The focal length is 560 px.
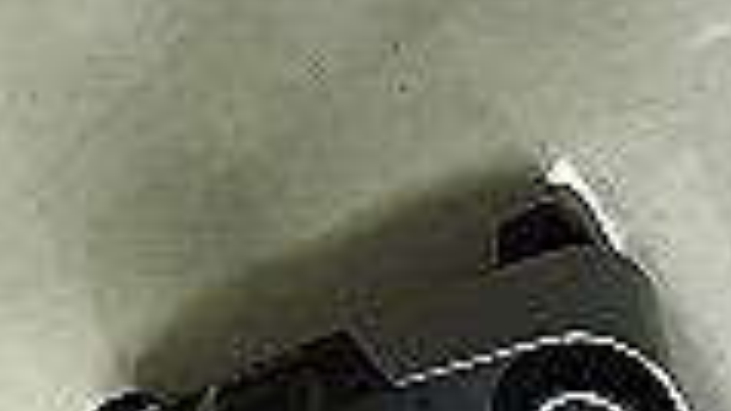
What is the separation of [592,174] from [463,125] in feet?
0.455

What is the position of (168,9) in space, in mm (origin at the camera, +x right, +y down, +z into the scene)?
(-253, -254, 684)

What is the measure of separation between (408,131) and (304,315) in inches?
10.54

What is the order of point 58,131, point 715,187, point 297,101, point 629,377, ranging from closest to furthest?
point 629,377, point 715,187, point 297,101, point 58,131

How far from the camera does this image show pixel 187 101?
27.55 inches

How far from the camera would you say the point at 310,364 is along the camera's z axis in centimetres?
47.0

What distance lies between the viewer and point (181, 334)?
2.509 ft

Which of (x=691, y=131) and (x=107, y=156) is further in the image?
(x=107, y=156)

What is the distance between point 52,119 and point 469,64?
23.05 inches

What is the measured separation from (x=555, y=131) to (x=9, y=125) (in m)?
0.756

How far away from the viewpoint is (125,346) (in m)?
0.796

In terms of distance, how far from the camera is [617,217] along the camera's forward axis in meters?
0.595

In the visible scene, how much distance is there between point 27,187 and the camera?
0.792 meters

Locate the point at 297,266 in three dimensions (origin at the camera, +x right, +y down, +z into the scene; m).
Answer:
(-0.086, 0.078, 0.699)

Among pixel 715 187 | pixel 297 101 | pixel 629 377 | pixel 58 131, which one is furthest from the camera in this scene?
pixel 58 131

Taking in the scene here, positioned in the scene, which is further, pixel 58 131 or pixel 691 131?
pixel 58 131

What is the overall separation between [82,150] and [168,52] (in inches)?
7.92

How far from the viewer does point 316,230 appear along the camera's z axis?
2.247ft

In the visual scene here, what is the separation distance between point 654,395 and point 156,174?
61.3 cm

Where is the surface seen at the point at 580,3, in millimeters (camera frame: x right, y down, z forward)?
(215, -205, 577)

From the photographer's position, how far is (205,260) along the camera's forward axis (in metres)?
0.733

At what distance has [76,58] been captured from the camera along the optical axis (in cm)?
73.0
